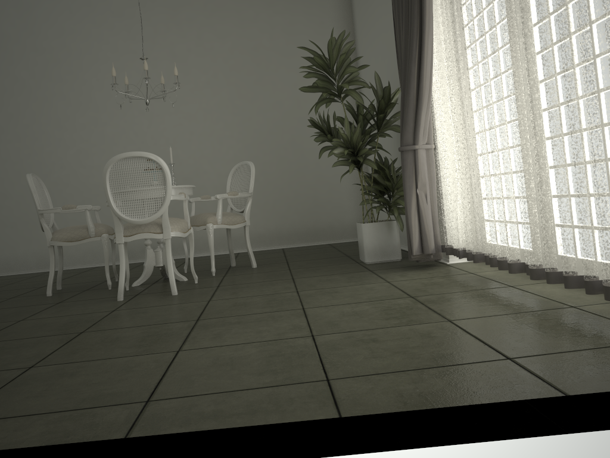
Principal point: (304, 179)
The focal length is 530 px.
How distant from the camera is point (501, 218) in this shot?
3.00 metres

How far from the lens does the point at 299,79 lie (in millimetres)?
7210

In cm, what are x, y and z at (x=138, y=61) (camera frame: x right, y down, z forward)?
(-224, -158, 707)

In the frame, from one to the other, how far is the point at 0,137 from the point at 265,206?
11.8 ft

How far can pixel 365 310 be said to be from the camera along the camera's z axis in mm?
2721

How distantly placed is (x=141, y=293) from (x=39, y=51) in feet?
14.7

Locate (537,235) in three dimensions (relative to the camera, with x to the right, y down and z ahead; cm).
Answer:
(115, 28, 261)

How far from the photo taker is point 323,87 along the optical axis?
454cm

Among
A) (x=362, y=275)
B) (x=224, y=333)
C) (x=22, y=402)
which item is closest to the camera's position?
(x=22, y=402)

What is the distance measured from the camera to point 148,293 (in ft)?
13.4

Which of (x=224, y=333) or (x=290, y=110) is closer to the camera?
(x=224, y=333)

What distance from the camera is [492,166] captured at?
302 centimetres

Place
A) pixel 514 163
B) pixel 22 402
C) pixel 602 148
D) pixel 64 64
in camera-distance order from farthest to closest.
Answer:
pixel 64 64
pixel 514 163
pixel 602 148
pixel 22 402

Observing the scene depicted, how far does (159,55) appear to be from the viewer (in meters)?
7.09

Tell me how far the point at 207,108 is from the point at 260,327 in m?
4.96

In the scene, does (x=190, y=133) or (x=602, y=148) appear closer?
(x=602, y=148)

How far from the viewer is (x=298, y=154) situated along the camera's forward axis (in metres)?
7.16

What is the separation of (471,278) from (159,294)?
7.37ft

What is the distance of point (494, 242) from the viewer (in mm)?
3143

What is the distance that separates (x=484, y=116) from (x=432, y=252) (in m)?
1.27

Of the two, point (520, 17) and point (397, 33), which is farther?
point (397, 33)

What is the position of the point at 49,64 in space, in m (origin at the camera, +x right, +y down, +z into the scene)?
(-3.40, -1.53, 6.98)

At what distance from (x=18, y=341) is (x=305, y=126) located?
4929mm
